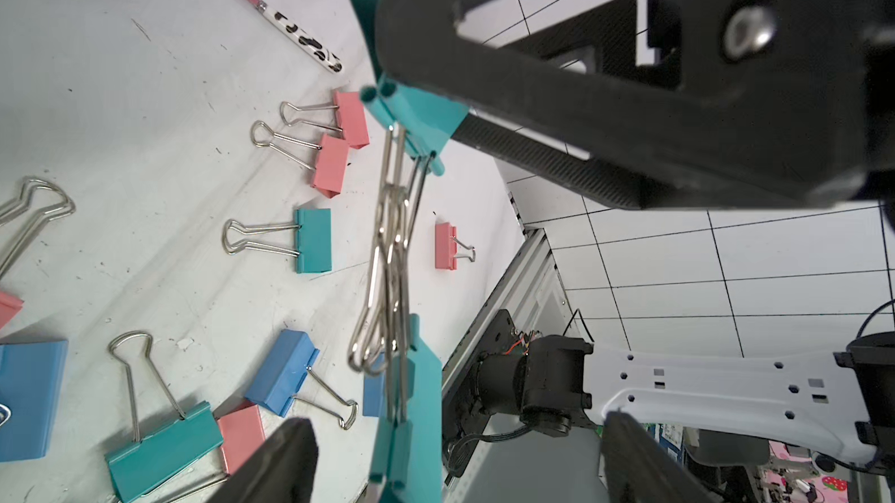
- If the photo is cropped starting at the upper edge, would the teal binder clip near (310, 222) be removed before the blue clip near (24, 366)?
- yes
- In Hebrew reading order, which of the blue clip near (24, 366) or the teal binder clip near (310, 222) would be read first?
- the teal binder clip
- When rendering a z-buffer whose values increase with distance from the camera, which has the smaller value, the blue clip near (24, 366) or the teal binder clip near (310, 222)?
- the blue clip
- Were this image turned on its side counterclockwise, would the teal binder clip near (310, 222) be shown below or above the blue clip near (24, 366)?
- above
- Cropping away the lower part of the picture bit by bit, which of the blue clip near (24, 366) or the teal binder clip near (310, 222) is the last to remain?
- the teal binder clip
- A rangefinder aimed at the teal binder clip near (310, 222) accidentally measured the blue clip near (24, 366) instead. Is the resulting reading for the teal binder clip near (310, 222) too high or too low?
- too low
